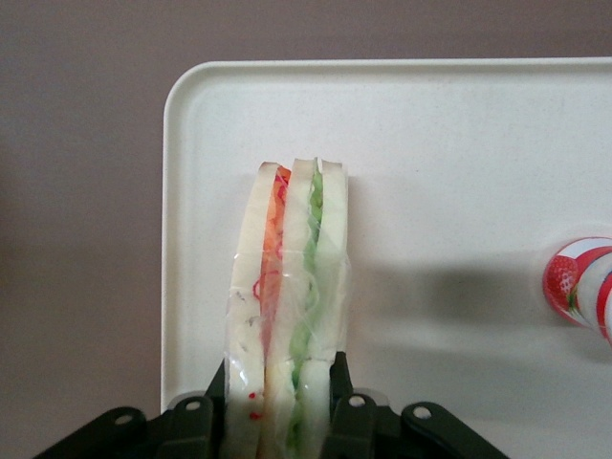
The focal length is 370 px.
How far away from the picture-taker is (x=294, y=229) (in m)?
0.170

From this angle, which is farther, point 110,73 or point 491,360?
point 110,73

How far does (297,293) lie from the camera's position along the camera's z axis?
15.0cm

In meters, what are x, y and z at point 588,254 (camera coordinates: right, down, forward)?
(0.139, 0.010, 0.183)

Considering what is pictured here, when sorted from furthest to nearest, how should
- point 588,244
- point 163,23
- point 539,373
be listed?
1. point 163,23
2. point 539,373
3. point 588,244

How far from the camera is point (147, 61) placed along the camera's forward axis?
0.244 metres

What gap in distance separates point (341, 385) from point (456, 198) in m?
0.137

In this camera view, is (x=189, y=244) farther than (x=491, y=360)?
Yes

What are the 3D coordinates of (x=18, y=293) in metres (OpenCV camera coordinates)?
(-0.218, 0.044, 0.277)

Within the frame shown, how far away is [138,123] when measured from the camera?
24.9 cm

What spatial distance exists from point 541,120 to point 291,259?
0.164 m

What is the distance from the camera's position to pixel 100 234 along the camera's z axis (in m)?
0.261

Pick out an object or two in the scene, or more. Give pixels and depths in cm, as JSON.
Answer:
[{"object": "tray", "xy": [460, 172], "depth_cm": 21.5}, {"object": "sandwich", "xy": [286, 316], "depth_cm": 14.4}]

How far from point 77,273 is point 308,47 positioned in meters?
0.223

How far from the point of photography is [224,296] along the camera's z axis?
9.68 inches

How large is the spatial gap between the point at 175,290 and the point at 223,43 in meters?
0.163

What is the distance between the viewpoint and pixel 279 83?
22.8 centimetres

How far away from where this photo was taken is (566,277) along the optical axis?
188mm
